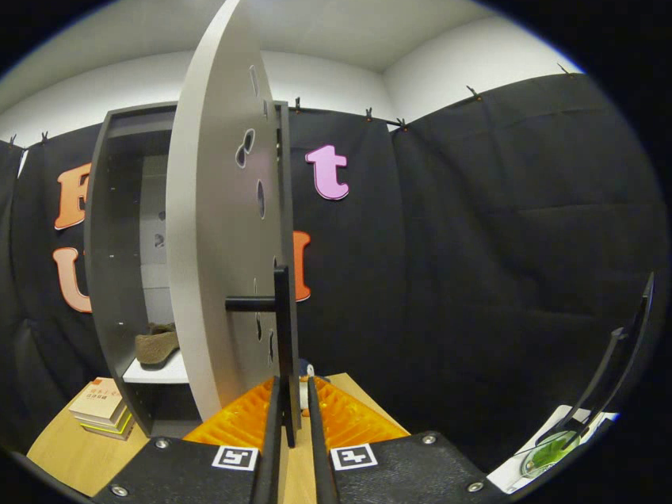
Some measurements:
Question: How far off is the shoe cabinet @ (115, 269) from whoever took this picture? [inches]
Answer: 15

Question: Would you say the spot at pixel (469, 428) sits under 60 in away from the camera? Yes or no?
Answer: Yes

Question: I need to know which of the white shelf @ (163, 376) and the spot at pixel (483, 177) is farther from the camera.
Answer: spot at pixel (483, 177)

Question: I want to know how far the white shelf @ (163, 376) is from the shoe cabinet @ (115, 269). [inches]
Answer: 10

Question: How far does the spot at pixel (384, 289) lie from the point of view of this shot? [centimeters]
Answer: 104

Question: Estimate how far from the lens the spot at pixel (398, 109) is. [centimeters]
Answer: 117

